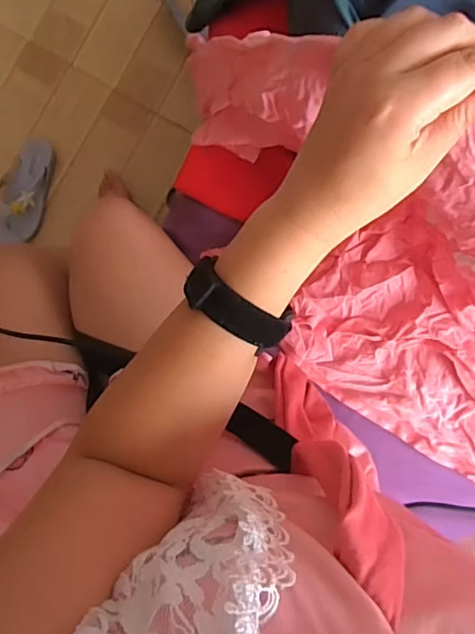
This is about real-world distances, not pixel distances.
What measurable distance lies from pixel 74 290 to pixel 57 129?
59.0 cm

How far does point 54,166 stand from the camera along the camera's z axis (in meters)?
1.00

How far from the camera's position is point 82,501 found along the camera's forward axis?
0.840 feet

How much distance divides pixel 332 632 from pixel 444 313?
0.40 meters

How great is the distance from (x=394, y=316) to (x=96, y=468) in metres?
0.37

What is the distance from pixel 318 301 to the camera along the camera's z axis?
545 mm

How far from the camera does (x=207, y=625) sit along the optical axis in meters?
0.18

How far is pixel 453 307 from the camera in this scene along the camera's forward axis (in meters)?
0.53

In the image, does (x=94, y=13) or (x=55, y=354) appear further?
(x=94, y=13)

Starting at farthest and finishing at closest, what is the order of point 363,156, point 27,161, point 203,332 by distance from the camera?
point 27,161 > point 203,332 > point 363,156

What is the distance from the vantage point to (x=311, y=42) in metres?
0.29

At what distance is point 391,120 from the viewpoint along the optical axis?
9.58 inches

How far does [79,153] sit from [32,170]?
0.10 metres

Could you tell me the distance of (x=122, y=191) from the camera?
1.01 meters

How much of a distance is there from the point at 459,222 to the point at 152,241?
29.5cm

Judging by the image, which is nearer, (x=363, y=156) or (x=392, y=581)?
(x=392, y=581)

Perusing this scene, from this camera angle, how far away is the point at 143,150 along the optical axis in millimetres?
1049

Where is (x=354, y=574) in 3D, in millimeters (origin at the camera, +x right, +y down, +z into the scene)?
(48, 106, 214)

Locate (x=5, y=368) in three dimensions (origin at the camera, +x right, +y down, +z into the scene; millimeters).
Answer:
(-223, 49, 485)

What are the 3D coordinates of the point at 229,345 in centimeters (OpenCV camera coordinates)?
(-0.5, 1.7, 29.5)

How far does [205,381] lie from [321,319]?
11.38 inches

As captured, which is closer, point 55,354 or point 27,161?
point 55,354

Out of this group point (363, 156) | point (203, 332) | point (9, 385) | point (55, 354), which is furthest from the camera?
point (55, 354)
